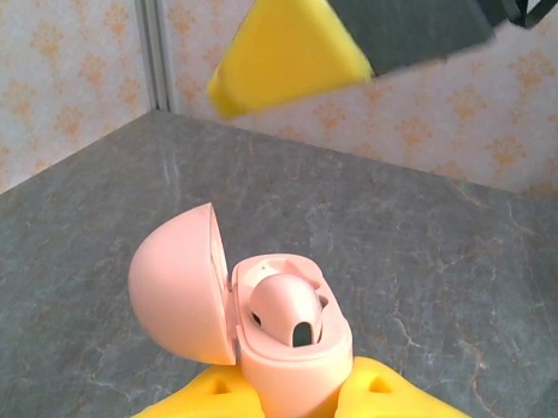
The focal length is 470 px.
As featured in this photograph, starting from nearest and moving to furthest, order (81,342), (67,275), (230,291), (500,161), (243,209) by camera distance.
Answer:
1. (230,291)
2. (81,342)
3. (67,275)
4. (243,209)
5. (500,161)

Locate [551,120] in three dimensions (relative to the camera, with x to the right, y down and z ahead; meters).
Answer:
(0.381, -0.123, 0.648)

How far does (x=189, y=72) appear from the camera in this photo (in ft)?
2.889

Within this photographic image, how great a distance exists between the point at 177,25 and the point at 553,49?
0.596 meters

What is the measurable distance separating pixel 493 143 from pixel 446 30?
0.651 metres

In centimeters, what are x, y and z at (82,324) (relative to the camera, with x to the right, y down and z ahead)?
(-18.9, 11.2, 45.8)

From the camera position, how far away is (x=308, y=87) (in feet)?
0.395

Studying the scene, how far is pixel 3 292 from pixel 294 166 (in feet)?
1.349

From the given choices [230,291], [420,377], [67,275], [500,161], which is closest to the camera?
[230,291]

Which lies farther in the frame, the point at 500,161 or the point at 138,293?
the point at 500,161

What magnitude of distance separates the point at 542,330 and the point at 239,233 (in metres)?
0.344

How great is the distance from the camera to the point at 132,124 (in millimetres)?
832

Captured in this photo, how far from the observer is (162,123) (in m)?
0.841

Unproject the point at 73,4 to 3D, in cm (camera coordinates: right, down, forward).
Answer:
(-30.4, -30.4, 71.2)

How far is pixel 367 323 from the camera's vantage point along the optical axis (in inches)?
18.17

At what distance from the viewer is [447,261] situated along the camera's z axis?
0.540m

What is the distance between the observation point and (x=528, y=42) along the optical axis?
61.3 cm

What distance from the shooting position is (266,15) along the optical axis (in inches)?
4.50

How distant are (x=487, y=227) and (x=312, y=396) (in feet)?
1.905

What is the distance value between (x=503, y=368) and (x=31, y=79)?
2.280 ft

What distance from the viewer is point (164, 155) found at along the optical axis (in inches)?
29.09

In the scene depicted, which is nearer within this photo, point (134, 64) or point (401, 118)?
point (401, 118)

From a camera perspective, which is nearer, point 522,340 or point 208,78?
point 522,340
